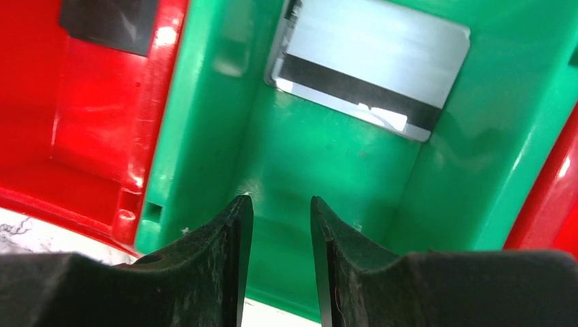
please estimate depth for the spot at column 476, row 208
~11.3 cm
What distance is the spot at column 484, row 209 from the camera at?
~10.8 cm
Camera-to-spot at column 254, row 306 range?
~19.6 cm
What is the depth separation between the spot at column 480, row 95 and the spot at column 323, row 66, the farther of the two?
~2.8 cm
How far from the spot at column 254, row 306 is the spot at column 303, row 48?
~16.4 cm
